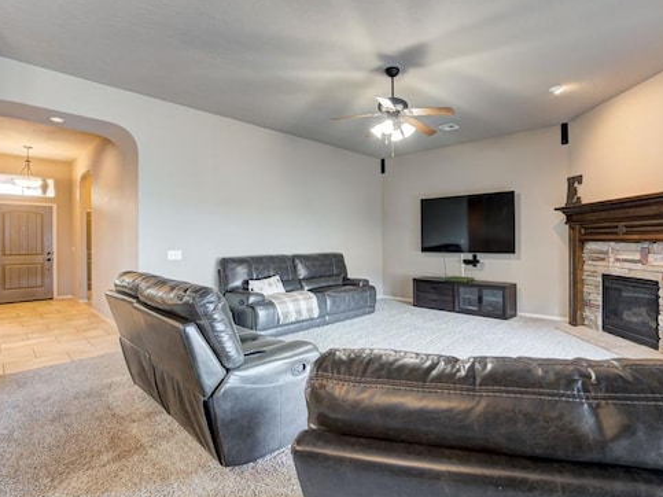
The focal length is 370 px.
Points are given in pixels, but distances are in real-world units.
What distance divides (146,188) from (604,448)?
15.3ft

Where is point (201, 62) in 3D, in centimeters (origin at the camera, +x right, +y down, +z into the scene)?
(-115, -168, 346)

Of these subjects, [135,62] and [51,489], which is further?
[135,62]

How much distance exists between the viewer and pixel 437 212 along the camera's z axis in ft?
20.0

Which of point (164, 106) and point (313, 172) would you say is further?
point (313, 172)

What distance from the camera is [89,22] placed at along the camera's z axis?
2918 mm

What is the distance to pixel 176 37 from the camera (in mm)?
3061

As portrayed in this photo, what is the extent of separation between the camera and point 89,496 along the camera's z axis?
1855mm

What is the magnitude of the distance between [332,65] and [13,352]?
440cm

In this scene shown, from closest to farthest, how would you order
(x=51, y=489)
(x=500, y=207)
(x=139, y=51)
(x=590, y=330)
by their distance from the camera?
(x=51, y=489) < (x=139, y=51) < (x=590, y=330) < (x=500, y=207)

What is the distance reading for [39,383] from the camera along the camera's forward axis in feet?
10.9

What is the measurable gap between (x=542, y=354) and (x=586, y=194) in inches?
86.8

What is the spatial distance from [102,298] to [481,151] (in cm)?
619

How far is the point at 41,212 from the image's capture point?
26.0 ft

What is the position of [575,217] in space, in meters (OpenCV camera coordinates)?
(3.08, -0.39, 4.30)

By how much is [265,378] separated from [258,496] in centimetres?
51

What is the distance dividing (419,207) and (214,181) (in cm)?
352

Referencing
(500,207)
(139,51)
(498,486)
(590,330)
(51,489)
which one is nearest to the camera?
(498,486)

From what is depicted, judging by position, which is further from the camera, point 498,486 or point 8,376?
point 8,376

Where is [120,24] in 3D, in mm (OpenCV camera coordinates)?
(-1539, -1664, 2911)

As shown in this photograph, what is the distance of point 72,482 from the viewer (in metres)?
1.97

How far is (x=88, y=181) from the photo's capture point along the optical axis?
7.33 meters

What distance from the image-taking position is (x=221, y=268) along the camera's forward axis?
4884 mm
